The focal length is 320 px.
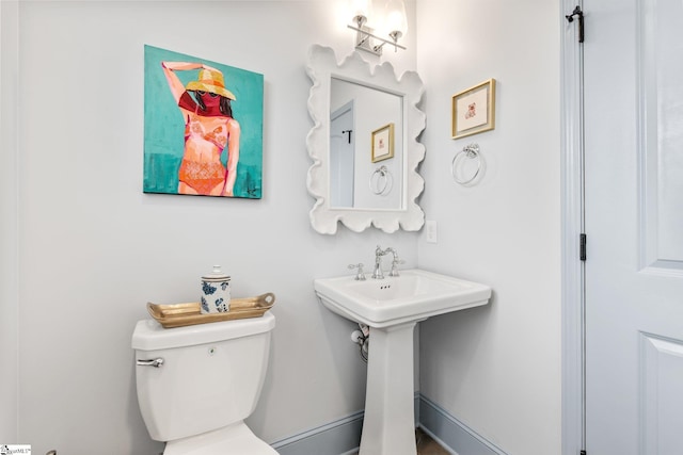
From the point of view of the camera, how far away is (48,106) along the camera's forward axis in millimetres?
1013

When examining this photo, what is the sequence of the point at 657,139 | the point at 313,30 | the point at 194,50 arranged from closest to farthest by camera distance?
the point at 657,139, the point at 194,50, the point at 313,30

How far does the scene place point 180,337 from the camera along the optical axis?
1.01m

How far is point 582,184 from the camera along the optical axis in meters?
1.08

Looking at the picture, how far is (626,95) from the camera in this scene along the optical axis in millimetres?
974

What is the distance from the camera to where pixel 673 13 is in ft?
2.92

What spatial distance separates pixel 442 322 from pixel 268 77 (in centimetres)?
147

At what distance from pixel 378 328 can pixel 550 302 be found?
2.16ft

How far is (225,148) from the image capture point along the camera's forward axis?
1.27 meters

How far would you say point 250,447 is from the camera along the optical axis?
1027 millimetres

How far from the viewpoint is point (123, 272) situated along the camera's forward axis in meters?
1.13

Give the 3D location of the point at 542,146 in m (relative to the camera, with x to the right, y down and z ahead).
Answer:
(0.77, -0.31, 1.21)

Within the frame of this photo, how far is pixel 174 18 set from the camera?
1197mm

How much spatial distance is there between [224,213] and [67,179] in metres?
0.50

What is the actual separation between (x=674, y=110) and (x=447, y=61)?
3.17ft

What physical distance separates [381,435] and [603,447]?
764 millimetres

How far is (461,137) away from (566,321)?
894 mm

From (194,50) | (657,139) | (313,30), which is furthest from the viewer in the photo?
(313,30)

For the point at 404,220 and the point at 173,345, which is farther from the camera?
the point at 404,220

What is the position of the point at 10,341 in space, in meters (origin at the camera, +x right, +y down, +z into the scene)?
(-0.96, 0.33, 0.92)

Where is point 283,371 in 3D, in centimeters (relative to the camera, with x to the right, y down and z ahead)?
(-26, 65, 143)

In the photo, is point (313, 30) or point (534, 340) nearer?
point (534, 340)

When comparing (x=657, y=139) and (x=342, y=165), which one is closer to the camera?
(x=657, y=139)
